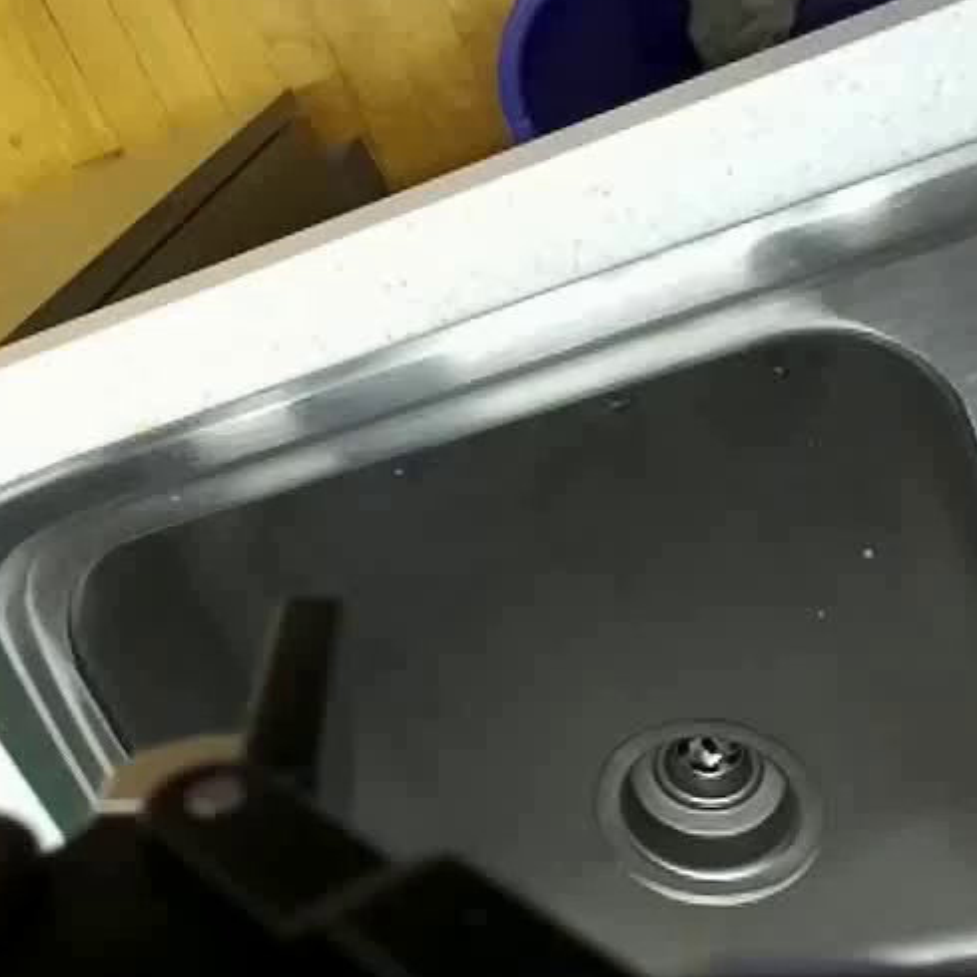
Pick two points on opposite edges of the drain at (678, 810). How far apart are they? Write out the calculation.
Physical size: about 11.2 cm
Edges: (596, 805), (819, 820)
Size in the image = sqrt((819 - 596)^2 + (820 - 805)^2) = 224 px
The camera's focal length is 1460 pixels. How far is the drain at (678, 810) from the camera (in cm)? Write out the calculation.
Distance = focal length * physical size / size in the image = 1460 * 11.2 / 224 = 73.0 cm
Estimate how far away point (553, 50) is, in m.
0.838
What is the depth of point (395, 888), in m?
0.097
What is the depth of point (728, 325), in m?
0.470
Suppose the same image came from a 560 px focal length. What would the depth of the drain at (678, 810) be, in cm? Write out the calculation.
Distance = focal length * physical size / size in the image = 560 * 11.2 / 224 = 28.0 cm
